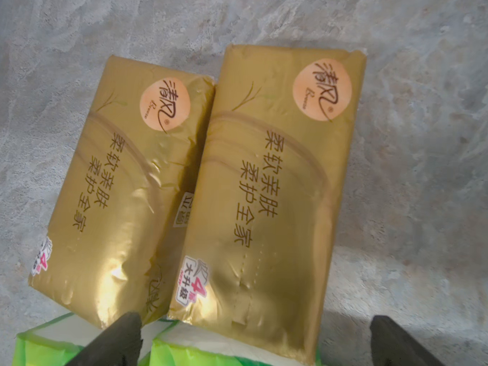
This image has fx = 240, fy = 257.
fingertips to the gold foil-wrapped soft tissue pack at (x=258, y=244), forward component along the gripper's pointing direction only?
[A] 0.01 metres
[B] 0.04 metres
[C] 0.02 metres
-> B
